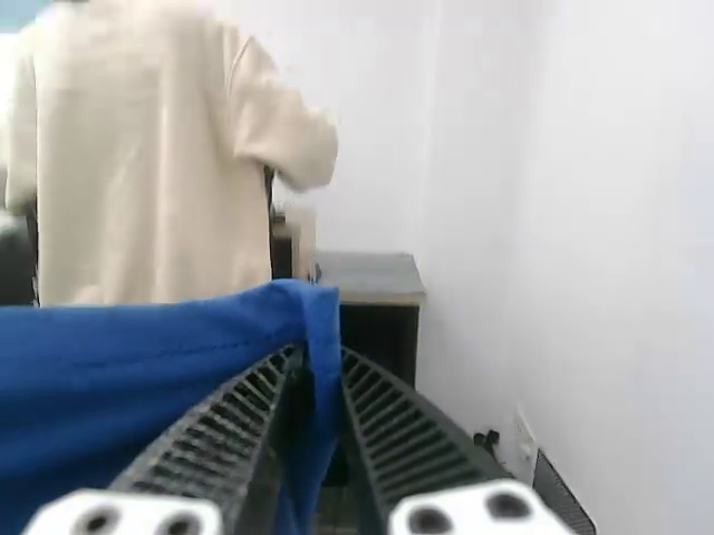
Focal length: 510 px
true distance the spot at (570, 371) to the spot at (461, 282) - 0.43 m
3D dist the spot at (661, 269) to the spot at (501, 261) - 0.57 m
3D distance between the spot at (595, 280) and the spot at (334, 69) - 0.85 m
the spot at (501, 261) camera distance - 1.32 m
the spot at (461, 282) depth - 1.39 m
